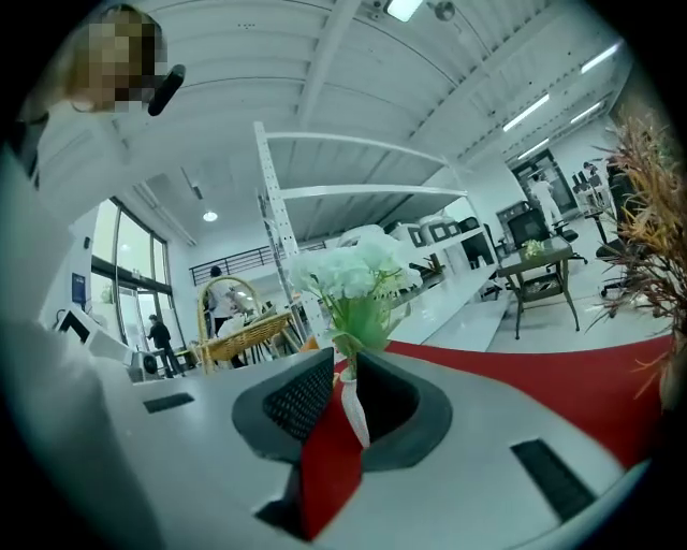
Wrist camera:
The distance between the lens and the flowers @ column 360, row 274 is 0.13 meters.
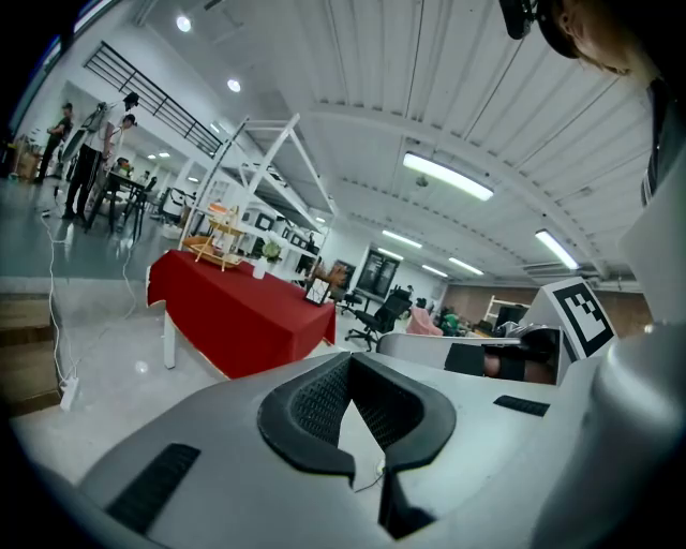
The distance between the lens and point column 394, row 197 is 3.25 meters.
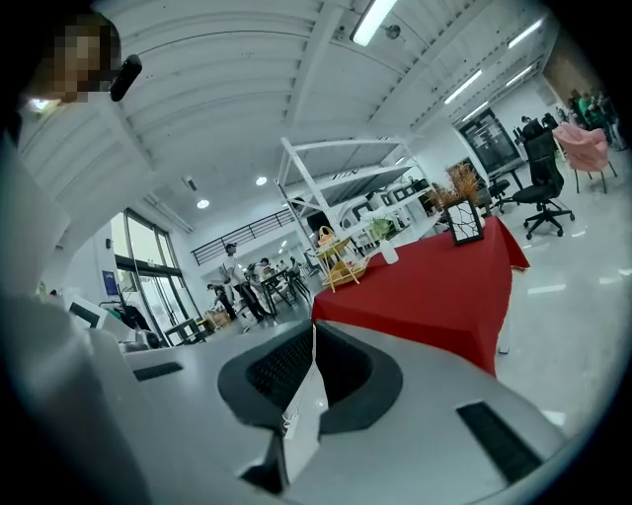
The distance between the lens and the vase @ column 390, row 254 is 0.68 meters.
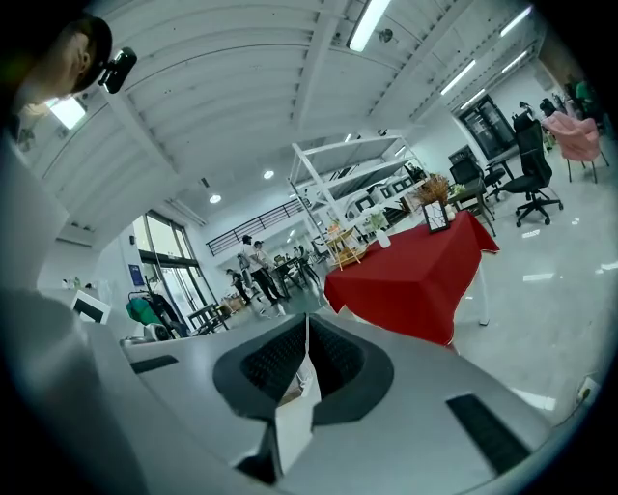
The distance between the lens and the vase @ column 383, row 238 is 0.87 meters.
